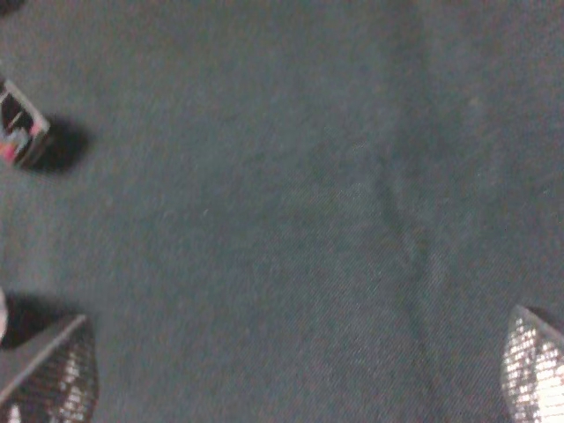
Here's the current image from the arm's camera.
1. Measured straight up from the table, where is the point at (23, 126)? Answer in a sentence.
Measured up from the table, the point at (23, 126) is at 0.03 m.
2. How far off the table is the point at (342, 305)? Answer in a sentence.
Relative to the table, the height of the point at (342, 305) is 0.00 m.
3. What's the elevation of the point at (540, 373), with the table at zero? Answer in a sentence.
Relative to the table, the height of the point at (540, 373) is 0.27 m.
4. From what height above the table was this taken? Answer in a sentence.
The camera is 0.38 m above the table.
